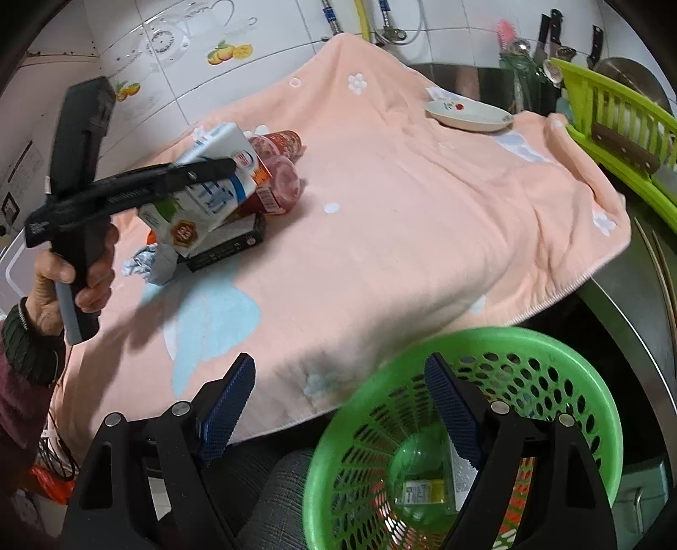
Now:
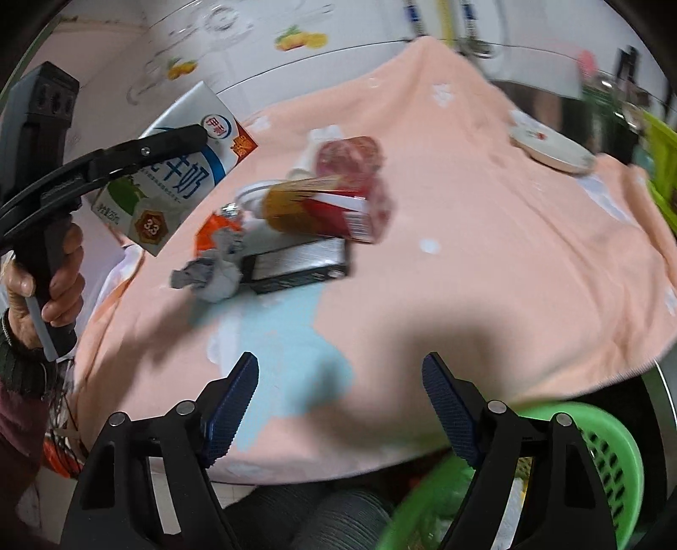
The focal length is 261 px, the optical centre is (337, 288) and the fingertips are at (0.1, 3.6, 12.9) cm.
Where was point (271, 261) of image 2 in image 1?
[202, 241]
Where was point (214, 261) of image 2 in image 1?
[157, 247]
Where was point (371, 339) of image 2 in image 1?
[285, 293]
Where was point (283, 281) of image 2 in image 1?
[211, 255]
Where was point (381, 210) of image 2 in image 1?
[291, 187]
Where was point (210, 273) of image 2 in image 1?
[154, 257]
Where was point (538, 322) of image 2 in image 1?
[436, 253]
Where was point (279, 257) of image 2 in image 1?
[208, 236]
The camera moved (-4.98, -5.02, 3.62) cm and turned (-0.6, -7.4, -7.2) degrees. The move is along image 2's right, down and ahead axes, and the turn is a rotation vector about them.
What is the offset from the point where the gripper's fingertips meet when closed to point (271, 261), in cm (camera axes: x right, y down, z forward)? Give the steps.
In image 1: (202, 241)
Lens distortion: too large to triangulate
Estimated depth ≈ 27.3 cm
Right of the camera ≈ -7.1 cm
Down from the camera ≈ -3.0 cm
From the fingertips = (right, down, depth) - fingertips = (-7.1, -3.0, 27.3) - (0.1, 3.6, 12.9) = (-7.2, -6.6, 14.4) cm
Between the fingers? no
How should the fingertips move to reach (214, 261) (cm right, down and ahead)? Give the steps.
In image 1: (157, 247)
Lens distortion: too large to triangulate
Estimated depth ≈ 25.7 cm
Right of the camera ≈ -13.2 cm
Down from the camera ≈ -2.9 cm
From the fingertips = (right, down, depth) - fingertips = (-13.2, -2.9, 25.7) - (0.1, 3.6, 12.9) = (-13.3, -6.5, 12.8) cm
Between the fingers? no
